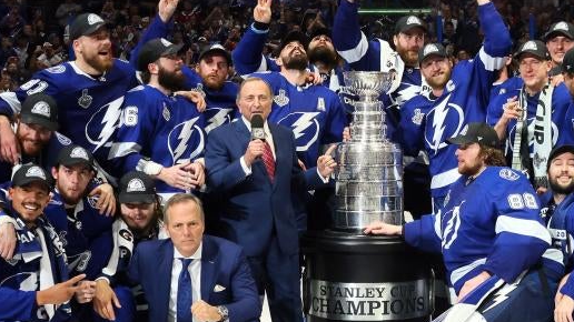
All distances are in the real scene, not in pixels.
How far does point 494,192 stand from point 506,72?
94.9 inches

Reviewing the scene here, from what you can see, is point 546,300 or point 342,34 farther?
point 342,34

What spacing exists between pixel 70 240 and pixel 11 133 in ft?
1.81

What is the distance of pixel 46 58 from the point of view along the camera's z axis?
616 inches

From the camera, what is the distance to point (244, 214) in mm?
6855

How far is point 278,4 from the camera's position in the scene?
18.1 m

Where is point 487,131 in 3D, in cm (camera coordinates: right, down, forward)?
(100, -15, 661)

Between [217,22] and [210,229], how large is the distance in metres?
8.49

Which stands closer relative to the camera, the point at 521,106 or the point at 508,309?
the point at 508,309

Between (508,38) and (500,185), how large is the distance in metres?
1.61

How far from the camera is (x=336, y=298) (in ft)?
22.7

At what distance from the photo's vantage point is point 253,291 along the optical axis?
20.2 feet

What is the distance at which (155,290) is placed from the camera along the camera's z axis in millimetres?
6131

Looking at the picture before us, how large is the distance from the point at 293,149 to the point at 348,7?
1404 mm

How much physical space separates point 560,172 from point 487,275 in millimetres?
747

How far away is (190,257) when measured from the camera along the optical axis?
20.1 ft

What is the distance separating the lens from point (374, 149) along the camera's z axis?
7051 millimetres

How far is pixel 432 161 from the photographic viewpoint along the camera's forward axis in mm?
7732

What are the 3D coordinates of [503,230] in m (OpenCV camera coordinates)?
(1.03, 0.33, 6.30)

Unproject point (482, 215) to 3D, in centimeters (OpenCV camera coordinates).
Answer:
(94, 27, 642)

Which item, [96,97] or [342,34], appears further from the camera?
[342,34]
